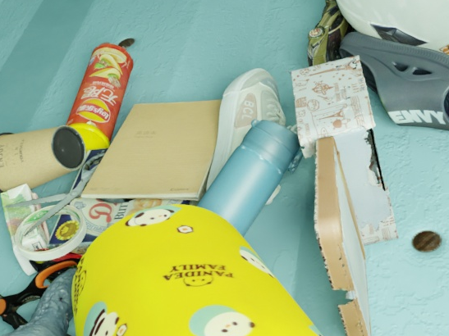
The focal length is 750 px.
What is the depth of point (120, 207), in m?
0.936
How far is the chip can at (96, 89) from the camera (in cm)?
112.9
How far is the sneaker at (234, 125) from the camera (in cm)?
94.5
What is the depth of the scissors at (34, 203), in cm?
93.9
